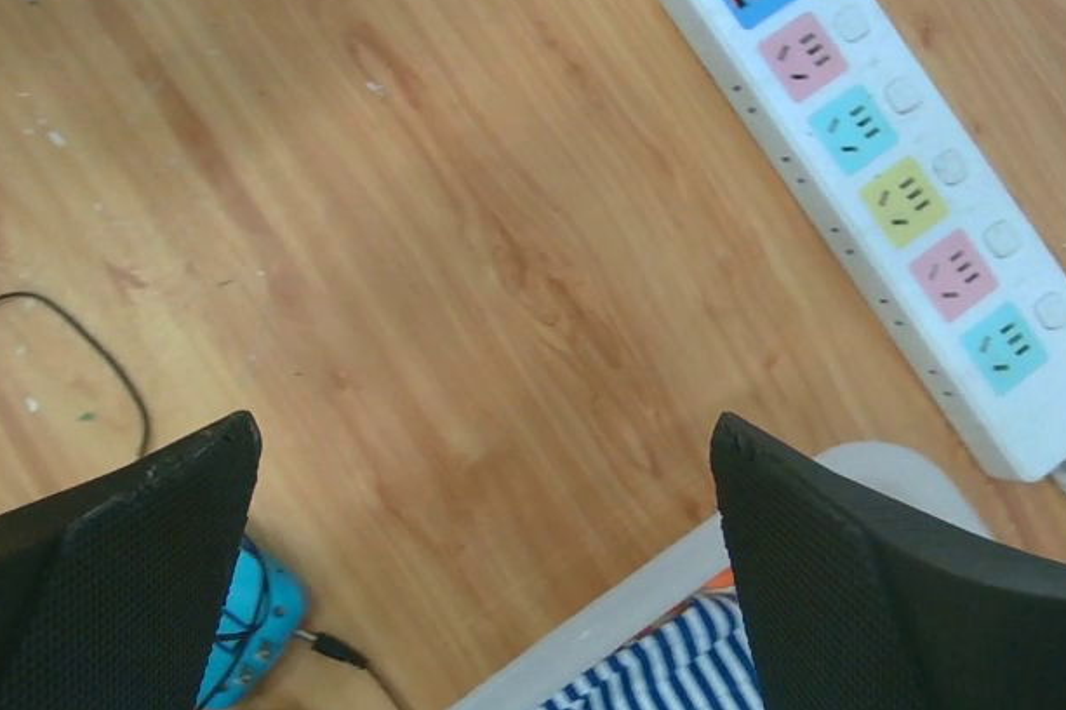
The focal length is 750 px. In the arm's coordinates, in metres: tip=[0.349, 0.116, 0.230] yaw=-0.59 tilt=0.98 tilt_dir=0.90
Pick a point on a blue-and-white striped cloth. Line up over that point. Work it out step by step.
Blue-and-white striped cloth: pixel (665, 700)
Spot straight below the gripper: (451, 418)
Gap right in the image ≈ 0.085 m
Gap up in the image ≈ -0.110 m
Image right, in the arm's axes = (cos(yaw), sin(yaw)) = (cos(-0.59), sin(-0.59)) = (0.831, -0.556)
Image up, in the arm's axes = (-sin(yaw), cos(yaw)) = (0.556, 0.831)
Move = gap right · image right + gap up · image up = 0.085 · (0.831, -0.556) + (-0.110) · (0.556, 0.831) = (0.009, -0.139) m
Target = tip + move = (0.349, 0.116) + (0.009, -0.139) = (0.358, -0.023) m
Length of the move = √(0.009² + (-0.139)²) = 0.139 m
Already lined up (within 0.02 m)? 0.139 ≥ 0.02, so no
